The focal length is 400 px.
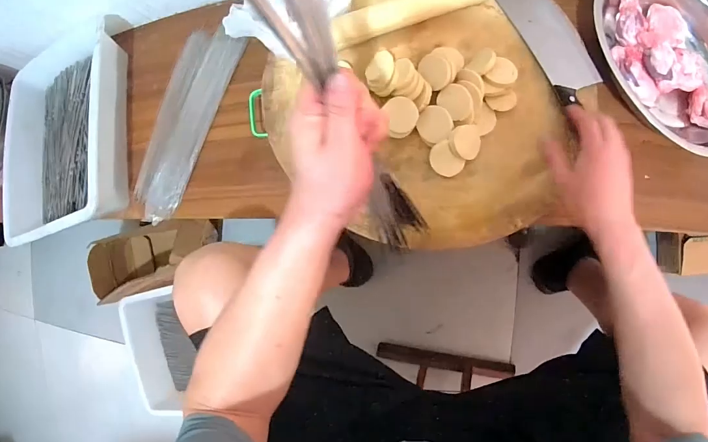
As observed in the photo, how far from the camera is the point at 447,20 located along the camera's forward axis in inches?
20.21

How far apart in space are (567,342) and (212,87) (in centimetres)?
92.1

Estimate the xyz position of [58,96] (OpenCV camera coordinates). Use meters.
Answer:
(-0.634, -0.287, 0.669)

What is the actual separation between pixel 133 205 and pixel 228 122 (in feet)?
0.797

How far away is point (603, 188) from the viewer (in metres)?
0.342

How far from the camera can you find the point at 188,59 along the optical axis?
2.107 ft

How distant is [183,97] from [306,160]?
480mm

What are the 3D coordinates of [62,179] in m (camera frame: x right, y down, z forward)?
(-0.586, -0.095, 0.652)

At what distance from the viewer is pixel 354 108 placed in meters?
0.275

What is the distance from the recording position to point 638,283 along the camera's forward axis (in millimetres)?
297

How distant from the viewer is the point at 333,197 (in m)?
0.288

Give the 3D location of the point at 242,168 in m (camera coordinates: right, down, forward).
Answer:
(-0.182, -0.088, 0.640)

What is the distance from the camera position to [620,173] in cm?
34.1

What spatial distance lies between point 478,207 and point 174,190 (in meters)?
0.491

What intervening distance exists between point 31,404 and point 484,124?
2.010m

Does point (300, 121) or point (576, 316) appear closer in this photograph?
point (300, 121)

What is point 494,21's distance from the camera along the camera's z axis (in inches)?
19.37

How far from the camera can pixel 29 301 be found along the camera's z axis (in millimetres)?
1142

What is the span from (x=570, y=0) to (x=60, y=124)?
39.70 inches
